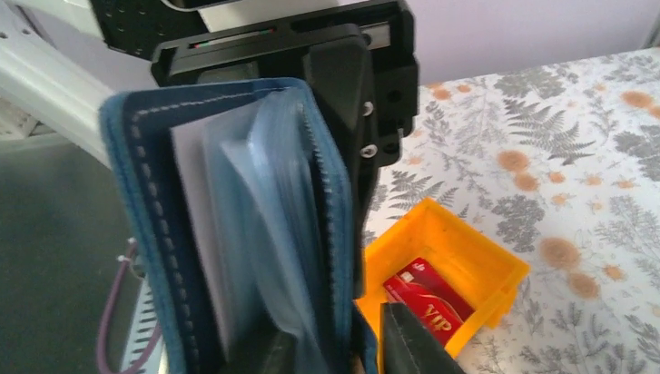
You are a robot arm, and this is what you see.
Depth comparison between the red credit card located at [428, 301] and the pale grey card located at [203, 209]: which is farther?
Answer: the red credit card
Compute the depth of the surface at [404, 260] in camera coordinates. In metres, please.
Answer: 0.414 m
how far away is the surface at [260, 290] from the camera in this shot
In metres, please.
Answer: 0.076 m
